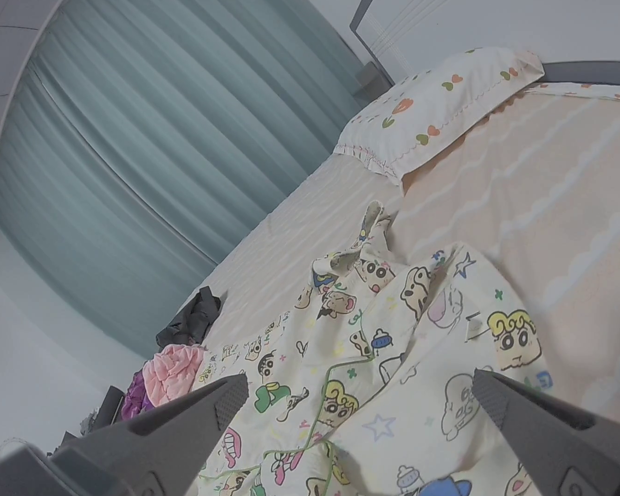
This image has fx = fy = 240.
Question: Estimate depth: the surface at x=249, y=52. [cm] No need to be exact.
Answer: Around 120 centimetres

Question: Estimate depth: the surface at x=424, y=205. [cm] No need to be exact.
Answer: Around 31 centimetres

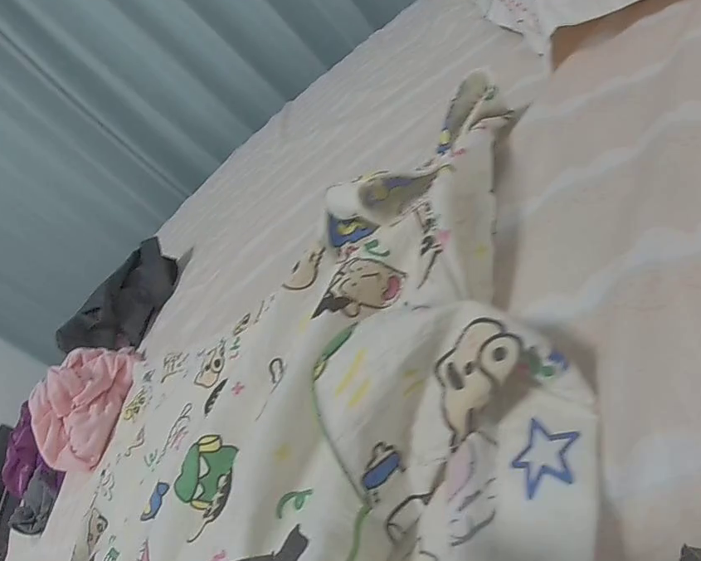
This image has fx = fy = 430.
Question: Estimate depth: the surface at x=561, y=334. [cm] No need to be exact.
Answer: Around 15 centimetres

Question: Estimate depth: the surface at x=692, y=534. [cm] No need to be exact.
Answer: Around 8 centimetres

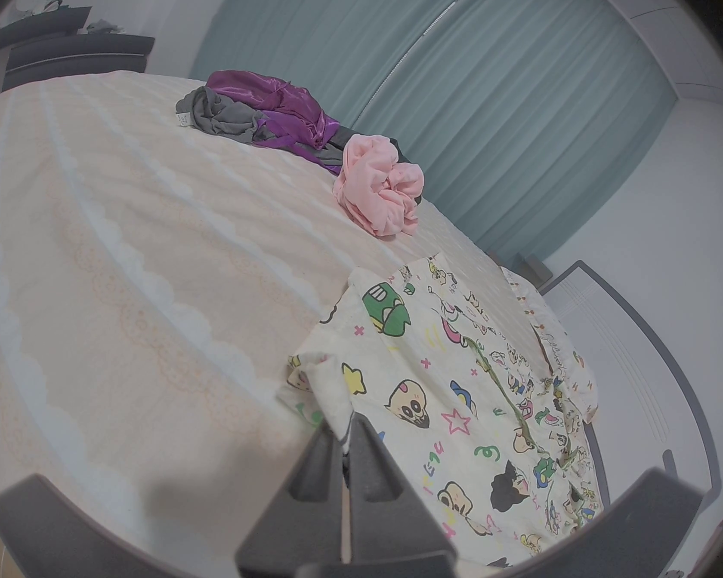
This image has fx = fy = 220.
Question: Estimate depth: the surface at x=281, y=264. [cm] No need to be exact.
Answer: Around 16 centimetres

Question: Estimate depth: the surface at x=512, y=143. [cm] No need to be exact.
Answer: Around 112 centimetres

